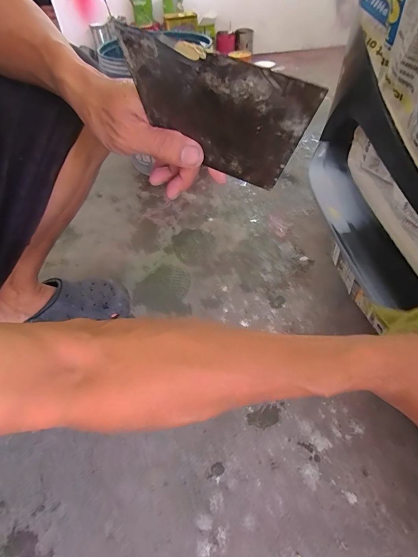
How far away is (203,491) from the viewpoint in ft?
1.411

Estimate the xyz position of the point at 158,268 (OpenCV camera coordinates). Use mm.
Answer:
(-122, -23, 735)

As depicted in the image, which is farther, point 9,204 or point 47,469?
point 47,469

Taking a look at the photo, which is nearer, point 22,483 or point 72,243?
point 22,483

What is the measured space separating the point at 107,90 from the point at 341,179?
431mm

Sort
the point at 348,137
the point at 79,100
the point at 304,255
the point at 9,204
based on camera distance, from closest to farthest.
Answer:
1. the point at 79,100
2. the point at 9,204
3. the point at 348,137
4. the point at 304,255

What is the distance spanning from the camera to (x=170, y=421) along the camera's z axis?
0.222 meters

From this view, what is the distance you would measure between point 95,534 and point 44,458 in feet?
0.444

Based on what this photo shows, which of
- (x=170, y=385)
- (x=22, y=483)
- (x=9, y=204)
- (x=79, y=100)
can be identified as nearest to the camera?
(x=170, y=385)

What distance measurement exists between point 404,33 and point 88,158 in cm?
40.3

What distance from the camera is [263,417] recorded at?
49.3 centimetres

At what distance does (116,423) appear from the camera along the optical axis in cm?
21.5

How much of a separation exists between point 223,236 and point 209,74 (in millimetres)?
603

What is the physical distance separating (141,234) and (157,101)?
1.978 ft

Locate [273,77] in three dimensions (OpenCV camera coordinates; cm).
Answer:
(3.9, -12.2, 18.5)

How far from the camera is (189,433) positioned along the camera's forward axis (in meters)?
0.481

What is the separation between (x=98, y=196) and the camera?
969 mm

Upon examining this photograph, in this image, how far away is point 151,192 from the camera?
3.168 ft

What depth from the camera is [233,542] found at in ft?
1.298

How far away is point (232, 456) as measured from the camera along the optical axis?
46.0 cm

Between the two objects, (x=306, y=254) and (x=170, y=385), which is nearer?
(x=170, y=385)

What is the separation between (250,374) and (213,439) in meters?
0.305

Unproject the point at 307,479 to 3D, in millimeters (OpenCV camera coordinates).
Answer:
(141, 287, 439)
